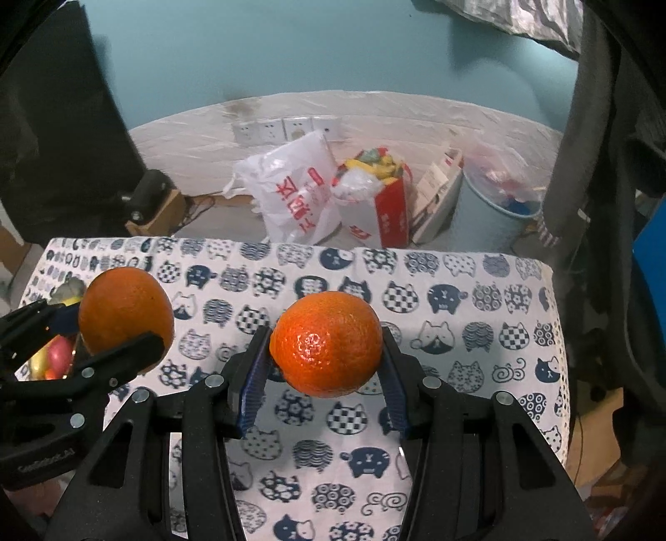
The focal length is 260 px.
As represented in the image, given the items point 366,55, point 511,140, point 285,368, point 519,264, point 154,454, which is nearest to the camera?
point 154,454

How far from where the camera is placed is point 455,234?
2.226 ft

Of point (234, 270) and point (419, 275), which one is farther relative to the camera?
point (234, 270)

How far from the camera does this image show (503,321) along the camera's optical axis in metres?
0.239

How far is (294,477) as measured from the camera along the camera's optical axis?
0.615 ft

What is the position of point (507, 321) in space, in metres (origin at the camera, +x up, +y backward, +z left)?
(-0.061, -0.238, -0.216)

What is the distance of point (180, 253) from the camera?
32.8cm

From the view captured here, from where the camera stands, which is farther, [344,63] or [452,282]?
[344,63]

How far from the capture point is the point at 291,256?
0.999ft

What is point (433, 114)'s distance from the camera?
1.801 feet

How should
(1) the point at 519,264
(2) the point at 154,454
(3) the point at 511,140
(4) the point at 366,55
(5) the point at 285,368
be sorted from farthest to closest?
(3) the point at 511,140 → (4) the point at 366,55 → (1) the point at 519,264 → (5) the point at 285,368 → (2) the point at 154,454

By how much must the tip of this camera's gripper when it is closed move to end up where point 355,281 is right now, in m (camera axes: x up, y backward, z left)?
(0.024, -0.154, -0.036)

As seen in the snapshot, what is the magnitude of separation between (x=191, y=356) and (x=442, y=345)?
0.284 metres

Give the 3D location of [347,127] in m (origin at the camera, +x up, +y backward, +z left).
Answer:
(0.403, -0.647, -0.072)

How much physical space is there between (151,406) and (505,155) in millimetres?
667

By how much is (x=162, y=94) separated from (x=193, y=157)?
284 mm

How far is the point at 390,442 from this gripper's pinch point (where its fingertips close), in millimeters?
163

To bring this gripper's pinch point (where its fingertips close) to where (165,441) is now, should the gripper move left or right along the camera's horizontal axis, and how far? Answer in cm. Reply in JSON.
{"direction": "left", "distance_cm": 5.3}

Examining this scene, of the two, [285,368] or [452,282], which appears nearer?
[285,368]

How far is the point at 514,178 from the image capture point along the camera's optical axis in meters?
0.436

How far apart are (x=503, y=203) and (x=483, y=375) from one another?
446mm

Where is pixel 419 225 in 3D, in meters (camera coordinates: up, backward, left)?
(0.128, -0.707, -0.286)

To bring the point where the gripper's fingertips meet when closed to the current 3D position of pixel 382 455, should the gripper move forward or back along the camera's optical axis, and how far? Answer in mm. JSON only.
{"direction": "forward", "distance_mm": 65}

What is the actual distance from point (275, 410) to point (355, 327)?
195 millimetres

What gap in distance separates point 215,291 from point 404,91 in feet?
2.090

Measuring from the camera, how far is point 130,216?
0.774 metres

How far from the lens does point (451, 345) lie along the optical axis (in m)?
0.243
